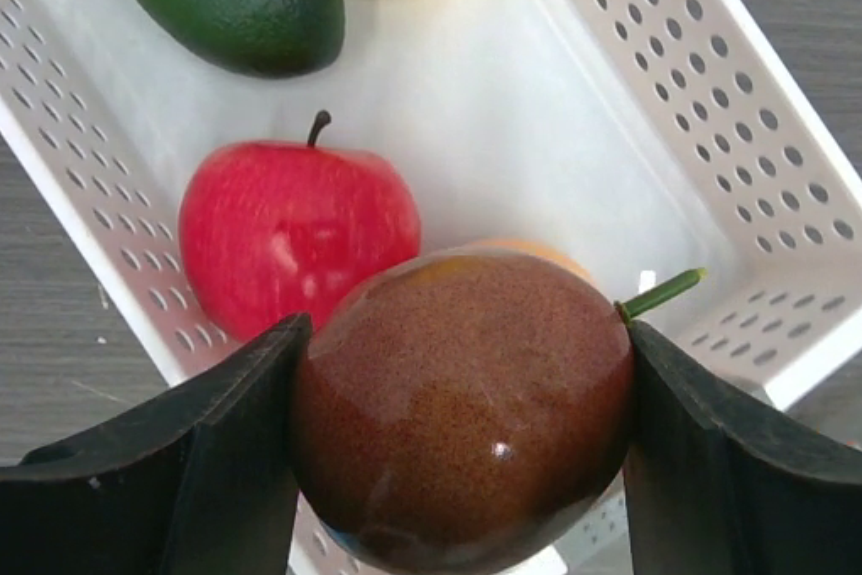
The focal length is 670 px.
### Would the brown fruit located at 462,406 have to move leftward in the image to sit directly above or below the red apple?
yes

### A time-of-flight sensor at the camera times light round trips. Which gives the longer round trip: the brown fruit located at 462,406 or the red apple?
the red apple

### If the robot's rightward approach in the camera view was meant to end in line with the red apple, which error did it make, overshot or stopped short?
overshot

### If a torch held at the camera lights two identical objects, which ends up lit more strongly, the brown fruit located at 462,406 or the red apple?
the brown fruit

